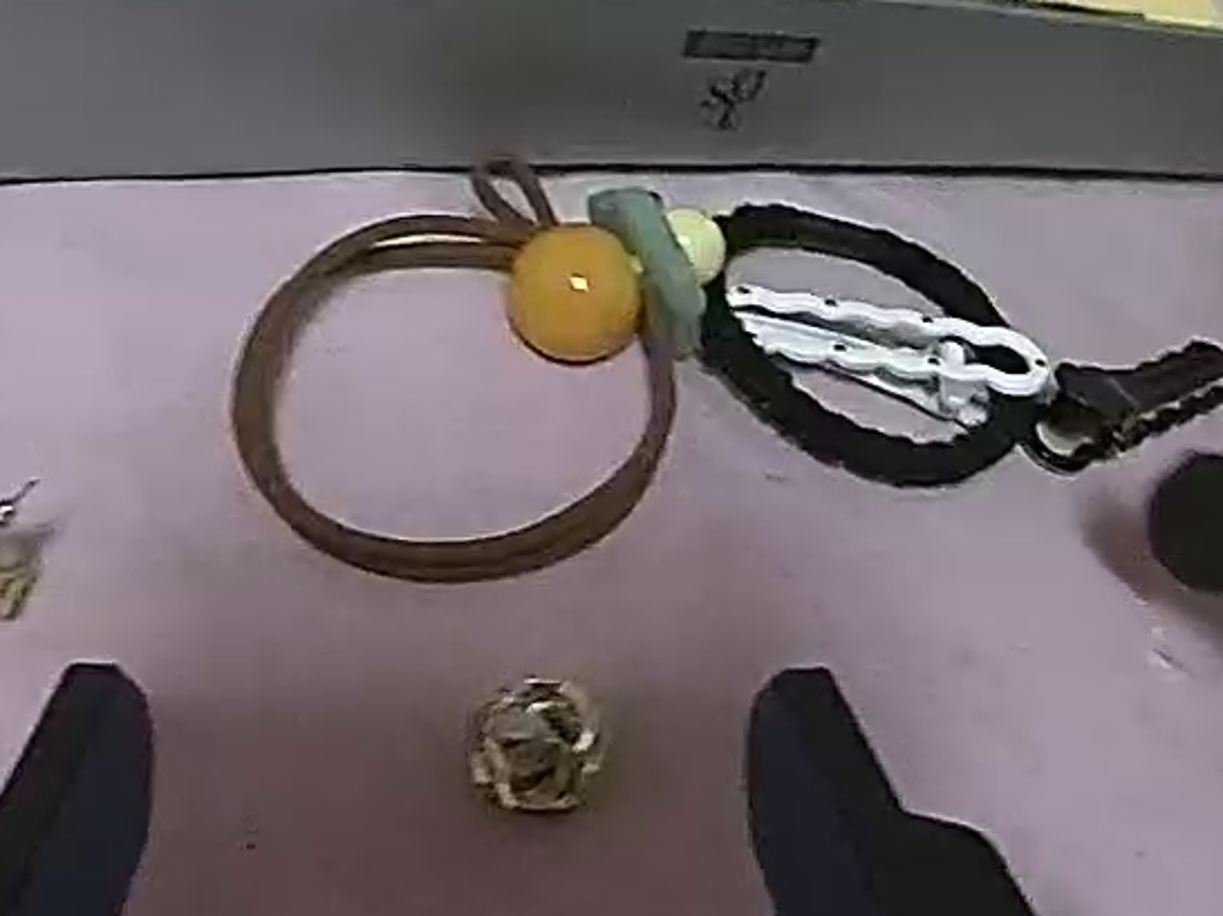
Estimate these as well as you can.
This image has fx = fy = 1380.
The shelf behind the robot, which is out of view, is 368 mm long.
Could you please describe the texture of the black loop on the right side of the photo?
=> The black loop has a bumpy, braided-looking texture.
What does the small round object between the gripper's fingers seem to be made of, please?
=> It seems to be made of shiny, gold-coloured metal.
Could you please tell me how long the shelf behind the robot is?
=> 368 mm
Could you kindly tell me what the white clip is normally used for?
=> It looks like a hair clip, which is normally used to hold hair in place.
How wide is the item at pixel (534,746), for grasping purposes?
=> Measured across, the item at pixel (534,746) comes to 1.4cm.
